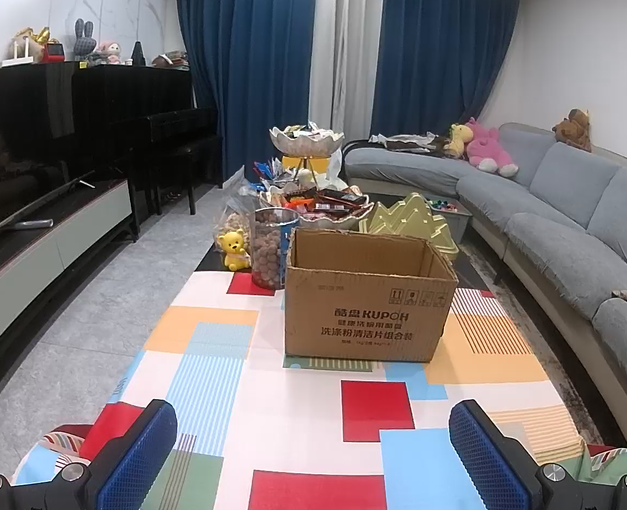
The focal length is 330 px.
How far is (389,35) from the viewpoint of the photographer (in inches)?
92.70

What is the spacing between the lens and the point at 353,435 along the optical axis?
0.363 meters

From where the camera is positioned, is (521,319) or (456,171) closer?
(521,319)

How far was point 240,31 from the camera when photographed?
2326 millimetres

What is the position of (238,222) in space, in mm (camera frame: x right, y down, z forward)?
(-170, -77, 742)

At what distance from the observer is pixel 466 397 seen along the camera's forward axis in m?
0.419

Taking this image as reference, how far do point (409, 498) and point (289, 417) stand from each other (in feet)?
0.597

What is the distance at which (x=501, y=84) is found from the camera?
8.125 ft

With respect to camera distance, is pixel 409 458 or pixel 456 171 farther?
pixel 456 171

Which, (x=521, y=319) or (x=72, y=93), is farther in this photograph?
(x=72, y=93)

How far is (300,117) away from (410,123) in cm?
95.5

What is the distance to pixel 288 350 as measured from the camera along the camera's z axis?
47.4 centimetres

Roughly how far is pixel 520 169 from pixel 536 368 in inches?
86.49

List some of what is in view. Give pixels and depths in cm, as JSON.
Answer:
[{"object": "nut jar", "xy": [271, 254], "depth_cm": 62.0}, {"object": "open cardboard box", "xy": [366, 313], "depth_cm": 44.1}, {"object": "long table", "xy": [317, 459], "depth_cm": 33.0}]

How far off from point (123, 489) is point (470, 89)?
3.227 m

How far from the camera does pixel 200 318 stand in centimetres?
55.7

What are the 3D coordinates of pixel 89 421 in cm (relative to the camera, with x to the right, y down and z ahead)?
(-66.6, 45.9, 72.4)

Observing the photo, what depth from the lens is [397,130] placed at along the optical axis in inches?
107.77
